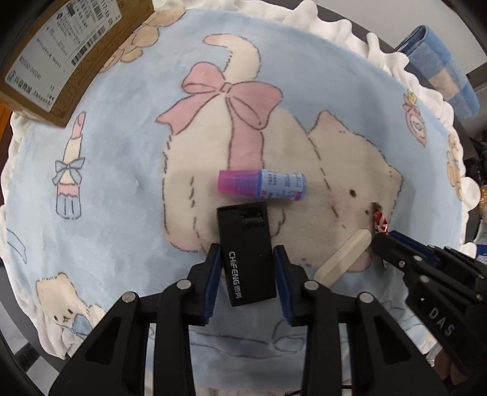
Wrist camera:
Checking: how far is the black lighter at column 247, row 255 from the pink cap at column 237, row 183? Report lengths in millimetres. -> 45 mm
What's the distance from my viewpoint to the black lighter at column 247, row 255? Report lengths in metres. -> 0.113 m
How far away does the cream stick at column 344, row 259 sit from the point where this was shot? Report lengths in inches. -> 4.8 in
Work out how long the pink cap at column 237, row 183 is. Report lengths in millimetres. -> 25 mm
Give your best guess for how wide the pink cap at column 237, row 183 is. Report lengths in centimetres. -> 1.5 cm
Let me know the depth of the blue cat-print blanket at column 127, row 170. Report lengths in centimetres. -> 11.6 cm
